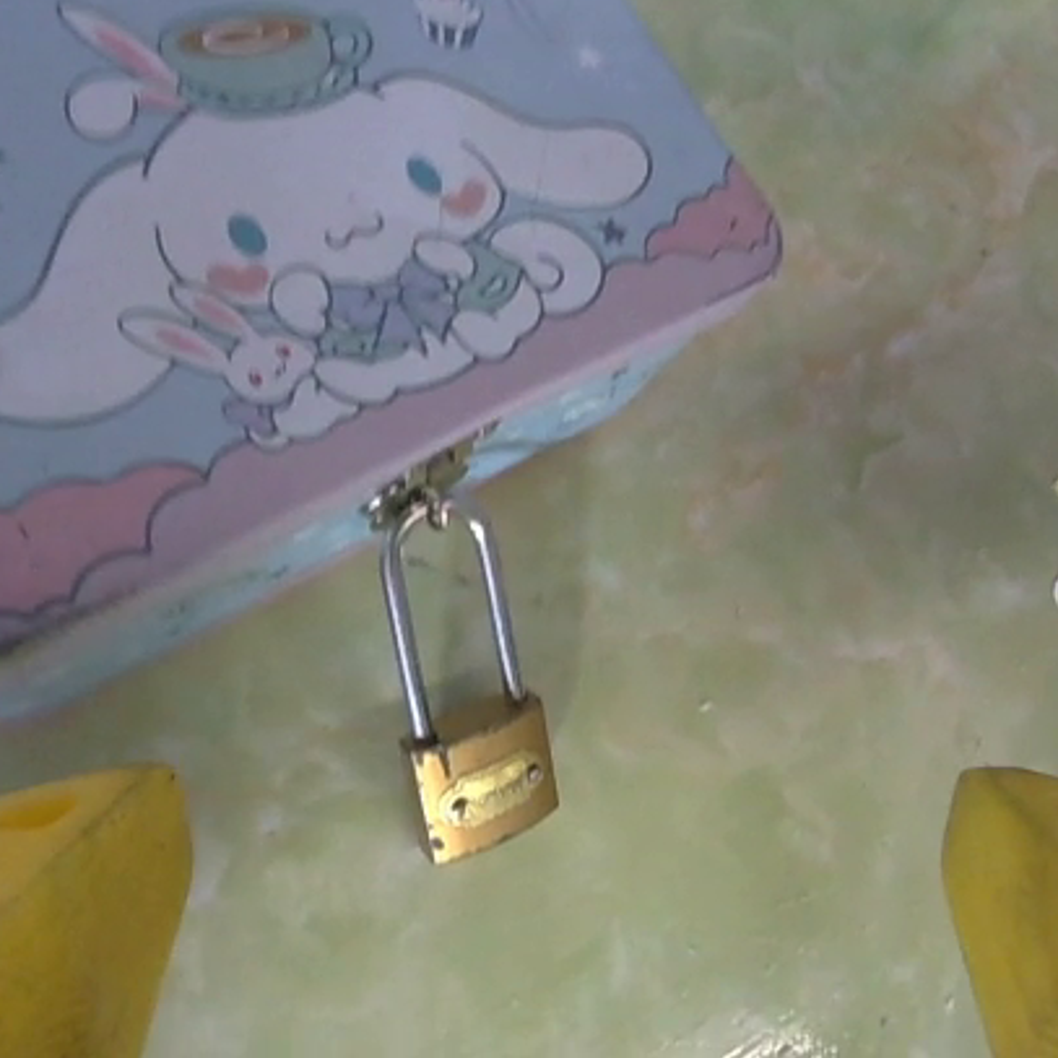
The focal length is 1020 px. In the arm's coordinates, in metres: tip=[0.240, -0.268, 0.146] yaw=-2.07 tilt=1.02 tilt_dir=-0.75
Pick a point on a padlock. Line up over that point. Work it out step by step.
Padlock: pixel (482, 760)
Where the gripper would land: (326, 853)
Error right in the image ≈ 0.025 m
Error up in the image ≈ 0.016 m
Image right, in the arm's axes = (cos(yaw), sin(yaw)) = (cos(-2.07), sin(-2.07)) = (-0.479, -0.878)
Image up, in the arm's axes = (-sin(yaw), cos(yaw)) = (0.878, -0.479)
Move = error right · image right + error up · image up = 0.025 · (-0.479, -0.878) + 0.016 · (0.878, -0.479) = (0.002, -0.030) m
Target = tip + move = (0.240, -0.268) + (0.002, -0.030) = (0.242, -0.298) m
Length of the move = √(0.002² + (-0.030)²) = 0.030 m
Lined up already (within 0.02 m)? 0.030 ≥ 0.02, so no
